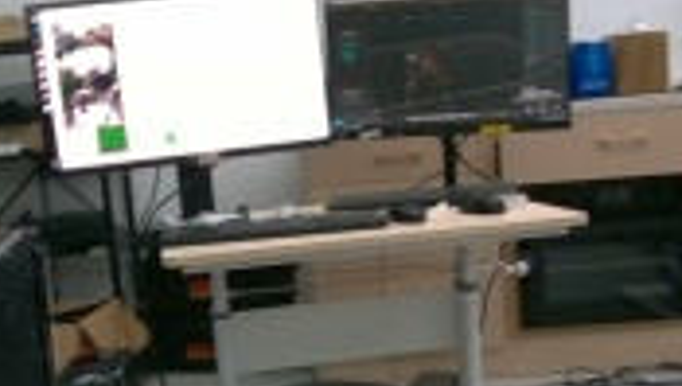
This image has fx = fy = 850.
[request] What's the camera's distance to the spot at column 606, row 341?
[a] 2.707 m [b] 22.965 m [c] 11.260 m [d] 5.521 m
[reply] [a] 2.707 m
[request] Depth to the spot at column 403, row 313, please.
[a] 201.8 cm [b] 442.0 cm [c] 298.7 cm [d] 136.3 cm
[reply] [a] 201.8 cm
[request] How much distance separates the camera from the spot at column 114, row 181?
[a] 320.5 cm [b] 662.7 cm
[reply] [a] 320.5 cm
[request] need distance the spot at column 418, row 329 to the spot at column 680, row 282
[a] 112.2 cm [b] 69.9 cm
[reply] [a] 112.2 cm
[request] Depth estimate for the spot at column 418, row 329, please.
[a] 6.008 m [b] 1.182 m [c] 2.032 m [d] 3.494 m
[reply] [c] 2.032 m
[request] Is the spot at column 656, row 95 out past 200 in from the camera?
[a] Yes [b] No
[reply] [b] No
